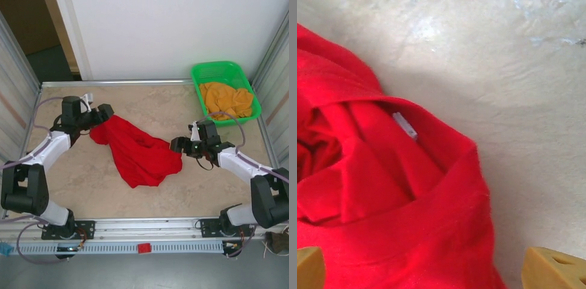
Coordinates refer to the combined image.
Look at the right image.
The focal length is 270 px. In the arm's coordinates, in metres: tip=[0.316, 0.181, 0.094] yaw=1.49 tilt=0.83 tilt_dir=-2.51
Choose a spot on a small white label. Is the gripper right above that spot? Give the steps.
Small white label: pixel (404, 126)
Going straight down, the gripper lands at: (485, 239)
Offset right in the image: about -0.051 m
Offset up in the image: about 0.066 m
Image right, in the arm's axes = (cos(yaw), sin(yaw)) = (cos(1.49), sin(1.49)) = (0.081, 0.997)
Image up, in the arm's axes = (-sin(yaw), cos(yaw)) = (-0.997, 0.081)
Move = offset right * image right + offset up * image up = -0.051 * (0.081, 0.997) + 0.066 * (-0.997, 0.081) = (-0.070, -0.046) m
Target = tip + move = (0.316, 0.181) + (-0.070, -0.046) = (0.246, 0.135) m
Distance to move = sqrt((-0.070)^2 + (-0.046)^2) = 0.084 m
Lined up (within 0.02 m)? 0.084 >= 0.02, so no
